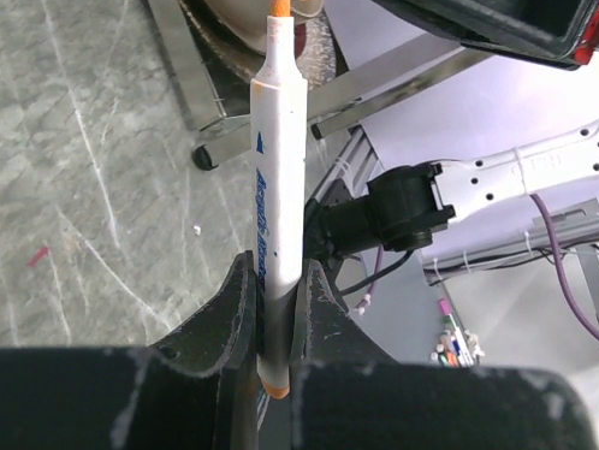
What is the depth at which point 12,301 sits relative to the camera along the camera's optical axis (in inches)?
10.05

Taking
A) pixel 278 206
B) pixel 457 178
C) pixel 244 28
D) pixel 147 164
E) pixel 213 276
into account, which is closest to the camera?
pixel 278 206

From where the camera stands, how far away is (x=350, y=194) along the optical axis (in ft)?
2.171

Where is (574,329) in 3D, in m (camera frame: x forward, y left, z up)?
(0.986, -0.581, -0.220)

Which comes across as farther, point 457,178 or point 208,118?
point 457,178

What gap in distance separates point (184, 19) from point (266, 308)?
354mm

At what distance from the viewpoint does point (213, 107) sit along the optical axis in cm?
39.8

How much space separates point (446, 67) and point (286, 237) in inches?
18.69

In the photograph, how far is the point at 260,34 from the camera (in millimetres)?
454

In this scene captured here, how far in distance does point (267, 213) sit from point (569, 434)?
8.4 centimetres

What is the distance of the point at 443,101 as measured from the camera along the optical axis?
747 mm

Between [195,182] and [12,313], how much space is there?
187 mm

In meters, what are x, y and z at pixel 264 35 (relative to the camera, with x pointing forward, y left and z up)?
(0.458, 0.035, 0.187)

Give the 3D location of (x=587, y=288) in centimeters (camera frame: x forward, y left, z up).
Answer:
(84.4, -52.3, -11.4)

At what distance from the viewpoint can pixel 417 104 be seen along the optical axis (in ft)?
2.503

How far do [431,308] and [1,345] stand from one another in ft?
2.341

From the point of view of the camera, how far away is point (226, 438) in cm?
5.7

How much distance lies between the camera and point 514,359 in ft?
3.473

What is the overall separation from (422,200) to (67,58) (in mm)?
344

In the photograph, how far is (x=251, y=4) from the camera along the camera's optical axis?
0.404m

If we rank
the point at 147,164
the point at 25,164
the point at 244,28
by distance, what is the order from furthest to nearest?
the point at 244,28 → the point at 147,164 → the point at 25,164

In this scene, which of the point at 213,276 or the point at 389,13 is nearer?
the point at 213,276

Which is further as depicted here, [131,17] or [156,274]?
[131,17]
